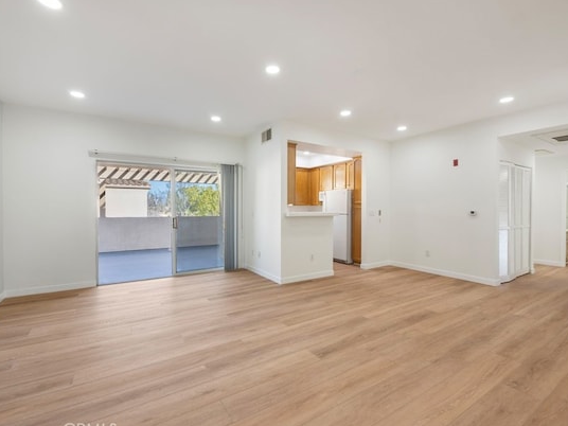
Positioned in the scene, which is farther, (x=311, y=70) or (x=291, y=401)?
(x=311, y=70)

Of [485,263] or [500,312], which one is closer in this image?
[500,312]

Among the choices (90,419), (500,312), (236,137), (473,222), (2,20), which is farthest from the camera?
(236,137)

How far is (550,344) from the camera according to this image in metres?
2.54

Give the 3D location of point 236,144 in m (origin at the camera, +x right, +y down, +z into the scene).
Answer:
(-0.99, -1.42, 5.62)

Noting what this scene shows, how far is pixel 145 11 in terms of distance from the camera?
203cm

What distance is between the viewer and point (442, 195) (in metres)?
5.18

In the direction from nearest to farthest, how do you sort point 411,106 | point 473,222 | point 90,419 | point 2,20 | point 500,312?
point 90,419 < point 2,20 < point 500,312 < point 411,106 < point 473,222

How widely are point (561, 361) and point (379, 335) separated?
1374 millimetres

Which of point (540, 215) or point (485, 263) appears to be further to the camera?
point (540, 215)

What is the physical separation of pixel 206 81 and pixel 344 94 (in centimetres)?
175

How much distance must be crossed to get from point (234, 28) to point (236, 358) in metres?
2.73

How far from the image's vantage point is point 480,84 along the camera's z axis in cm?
330

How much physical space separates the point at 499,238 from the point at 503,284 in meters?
0.75

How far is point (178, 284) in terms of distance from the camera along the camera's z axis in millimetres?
4486

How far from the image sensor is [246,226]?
18.6ft

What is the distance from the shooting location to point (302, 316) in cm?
315

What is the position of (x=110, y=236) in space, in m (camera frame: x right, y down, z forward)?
(-5.05, 0.69, 7.81)

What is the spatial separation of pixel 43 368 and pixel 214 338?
1312 millimetres

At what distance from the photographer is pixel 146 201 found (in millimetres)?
8209

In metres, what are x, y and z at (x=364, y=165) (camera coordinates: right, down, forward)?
(1.66, -0.99, 5.73)

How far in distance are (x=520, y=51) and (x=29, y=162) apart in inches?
240

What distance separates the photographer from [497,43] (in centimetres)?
250
